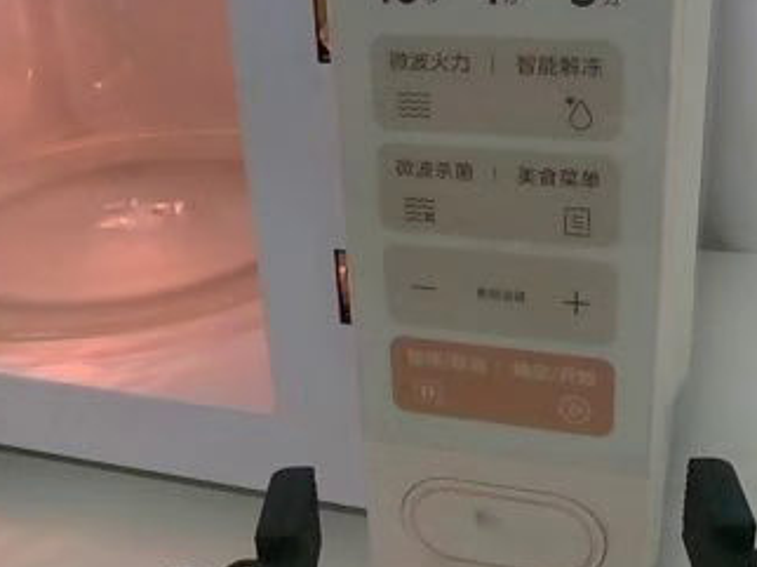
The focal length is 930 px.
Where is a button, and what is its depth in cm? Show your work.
Location: (492, 525)
Opposite edges: (402, 511), (606, 544)
Apparent size = √((606 - 402)² + (544 - 511)²) = 207 px
Actual size ≈ 5.7 cm
Distance from the camera = focal length × actual size / apparent size = 930 × 5.7 / 207 = 25.6 cm
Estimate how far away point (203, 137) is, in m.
0.545
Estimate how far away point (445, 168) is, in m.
0.220
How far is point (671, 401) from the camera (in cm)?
26.9
